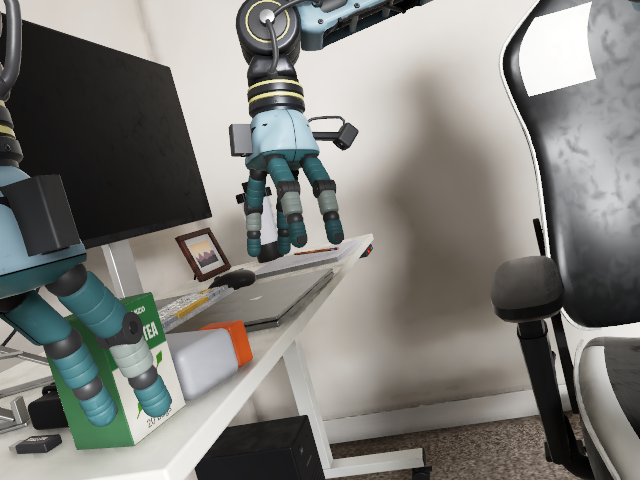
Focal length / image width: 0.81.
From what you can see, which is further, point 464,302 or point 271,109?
point 464,302

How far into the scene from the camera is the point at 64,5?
4.697 feet

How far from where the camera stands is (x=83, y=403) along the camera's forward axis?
0.30 meters

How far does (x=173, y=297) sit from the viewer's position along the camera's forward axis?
121.5 cm

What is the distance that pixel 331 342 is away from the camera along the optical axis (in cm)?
187.0

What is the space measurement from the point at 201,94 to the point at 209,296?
1080 mm

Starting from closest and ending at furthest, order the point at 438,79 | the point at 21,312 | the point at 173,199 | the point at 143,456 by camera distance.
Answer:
the point at 21,312 < the point at 143,456 < the point at 173,199 < the point at 438,79

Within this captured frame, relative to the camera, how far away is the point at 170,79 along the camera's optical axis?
1381 mm

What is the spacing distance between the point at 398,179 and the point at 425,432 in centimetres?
88.1

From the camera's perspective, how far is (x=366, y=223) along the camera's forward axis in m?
1.78

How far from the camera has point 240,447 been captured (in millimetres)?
1315

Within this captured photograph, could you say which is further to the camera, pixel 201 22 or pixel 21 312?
pixel 201 22

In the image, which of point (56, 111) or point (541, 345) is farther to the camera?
point (56, 111)

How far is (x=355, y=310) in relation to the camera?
6.015ft

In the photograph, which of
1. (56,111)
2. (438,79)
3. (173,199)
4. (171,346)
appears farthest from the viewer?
(438,79)

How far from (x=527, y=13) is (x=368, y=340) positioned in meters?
1.22

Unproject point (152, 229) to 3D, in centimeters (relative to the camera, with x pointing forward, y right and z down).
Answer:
(114.1, -36.5, -2.3)

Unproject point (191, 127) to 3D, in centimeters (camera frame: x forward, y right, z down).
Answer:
(186.3, -45.7, -40.0)

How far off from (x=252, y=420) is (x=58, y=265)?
182.8 centimetres

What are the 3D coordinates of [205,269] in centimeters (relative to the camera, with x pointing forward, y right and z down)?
(148.4, -32.4, 8.4)

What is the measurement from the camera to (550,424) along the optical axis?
722mm

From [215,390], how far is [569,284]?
2.073 feet

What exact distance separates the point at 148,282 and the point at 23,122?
2.372 ft
